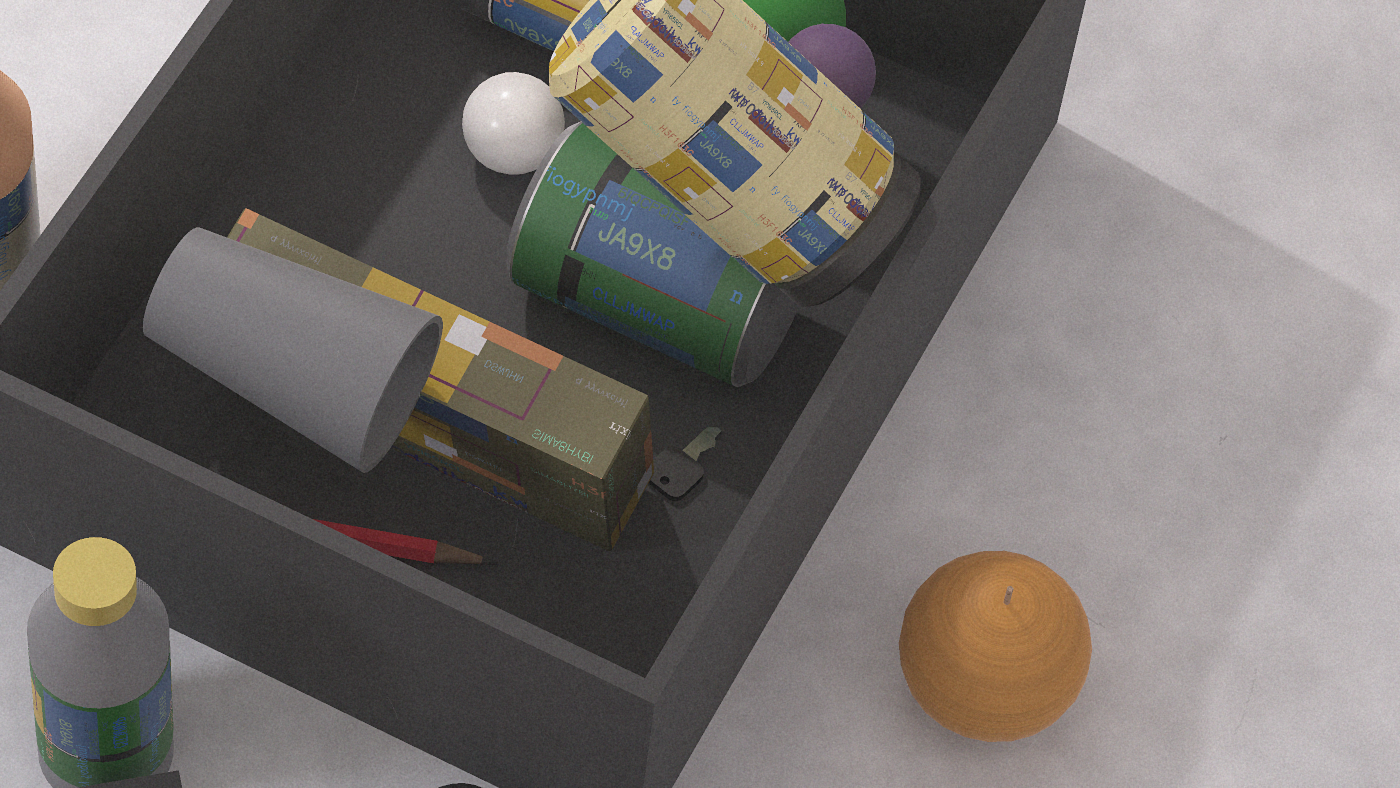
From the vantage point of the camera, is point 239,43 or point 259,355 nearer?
point 259,355

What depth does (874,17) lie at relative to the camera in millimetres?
2025

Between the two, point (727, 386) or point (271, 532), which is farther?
point (727, 386)

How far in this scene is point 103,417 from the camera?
1.916m

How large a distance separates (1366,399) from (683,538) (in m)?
0.296

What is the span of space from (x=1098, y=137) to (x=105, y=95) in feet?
1.390

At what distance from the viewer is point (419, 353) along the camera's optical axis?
6.015 feet

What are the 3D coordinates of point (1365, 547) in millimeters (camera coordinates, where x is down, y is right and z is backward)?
(63, 271, -1931)

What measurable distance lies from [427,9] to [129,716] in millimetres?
405

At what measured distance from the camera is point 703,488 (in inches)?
75.56

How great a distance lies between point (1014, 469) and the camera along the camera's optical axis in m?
1.939

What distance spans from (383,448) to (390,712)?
0.103 m

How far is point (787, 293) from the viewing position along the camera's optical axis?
186.3cm

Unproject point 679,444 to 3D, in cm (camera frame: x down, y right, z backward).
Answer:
(2.1, -0.8, -193.0)

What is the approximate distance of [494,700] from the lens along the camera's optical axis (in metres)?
1.788

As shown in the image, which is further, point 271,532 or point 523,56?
point 523,56

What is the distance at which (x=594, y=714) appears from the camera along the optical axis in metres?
1.759
